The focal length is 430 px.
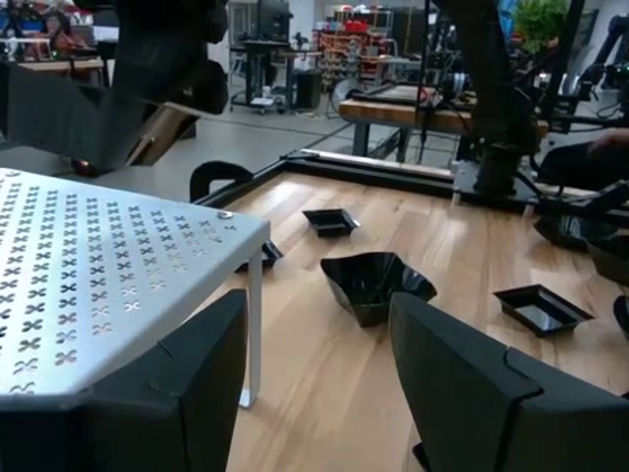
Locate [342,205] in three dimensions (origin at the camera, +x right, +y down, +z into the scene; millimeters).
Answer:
(39, -43, 606)

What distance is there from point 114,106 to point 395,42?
389.0 centimetres

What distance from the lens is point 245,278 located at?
0.410 meters

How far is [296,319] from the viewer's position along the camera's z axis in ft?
1.186

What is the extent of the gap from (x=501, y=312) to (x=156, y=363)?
0.378 m

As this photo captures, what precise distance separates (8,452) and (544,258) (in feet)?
1.755

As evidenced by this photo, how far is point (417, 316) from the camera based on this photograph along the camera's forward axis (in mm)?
92

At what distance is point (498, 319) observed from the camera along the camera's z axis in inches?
14.93

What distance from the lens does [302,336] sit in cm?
34.2

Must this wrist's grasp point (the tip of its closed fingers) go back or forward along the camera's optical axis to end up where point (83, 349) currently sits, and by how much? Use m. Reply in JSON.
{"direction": "forward", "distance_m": 0.029}

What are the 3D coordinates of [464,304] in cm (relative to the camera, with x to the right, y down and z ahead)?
(13.7, 6.3, 39.7)

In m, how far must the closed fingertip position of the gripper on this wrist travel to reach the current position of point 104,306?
0.100

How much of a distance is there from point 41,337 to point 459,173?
0.706 metres

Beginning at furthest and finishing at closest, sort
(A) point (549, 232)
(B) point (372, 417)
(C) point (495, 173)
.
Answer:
(C) point (495, 173)
(A) point (549, 232)
(B) point (372, 417)

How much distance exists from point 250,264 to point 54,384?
0.452ft

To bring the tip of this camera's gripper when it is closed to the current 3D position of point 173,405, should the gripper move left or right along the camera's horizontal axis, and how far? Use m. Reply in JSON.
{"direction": "left", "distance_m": 0.022}

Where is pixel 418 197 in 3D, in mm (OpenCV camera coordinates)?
(155, -58, 649)

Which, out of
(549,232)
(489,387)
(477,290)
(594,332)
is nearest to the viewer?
(489,387)

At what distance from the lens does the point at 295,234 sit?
50.9 centimetres

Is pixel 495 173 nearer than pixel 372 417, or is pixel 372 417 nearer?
pixel 372 417

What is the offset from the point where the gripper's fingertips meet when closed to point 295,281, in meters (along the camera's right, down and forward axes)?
(-0.022, 0.024, 0.305)

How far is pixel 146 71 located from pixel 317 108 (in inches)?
166.36

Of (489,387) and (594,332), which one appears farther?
(594,332)

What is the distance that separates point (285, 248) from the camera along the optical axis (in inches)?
18.75

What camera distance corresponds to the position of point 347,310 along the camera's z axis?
14.88 inches

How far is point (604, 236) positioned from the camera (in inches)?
22.15

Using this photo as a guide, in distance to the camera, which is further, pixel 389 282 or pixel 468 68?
pixel 468 68
